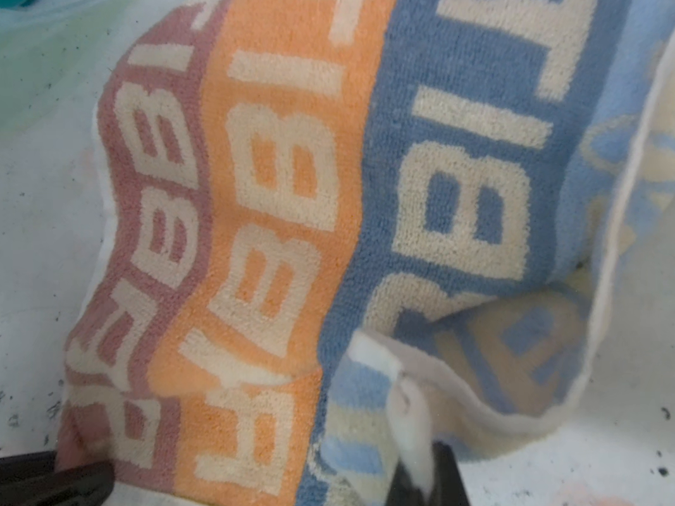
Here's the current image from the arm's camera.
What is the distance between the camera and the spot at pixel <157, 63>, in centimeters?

16.9 centimeters

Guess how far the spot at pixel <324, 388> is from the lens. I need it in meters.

0.158 meters

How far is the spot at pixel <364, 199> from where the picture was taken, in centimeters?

13.8 centimeters

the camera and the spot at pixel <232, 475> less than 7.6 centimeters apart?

no

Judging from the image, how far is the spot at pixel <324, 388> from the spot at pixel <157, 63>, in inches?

4.9 inches

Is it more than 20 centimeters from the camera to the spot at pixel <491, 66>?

no

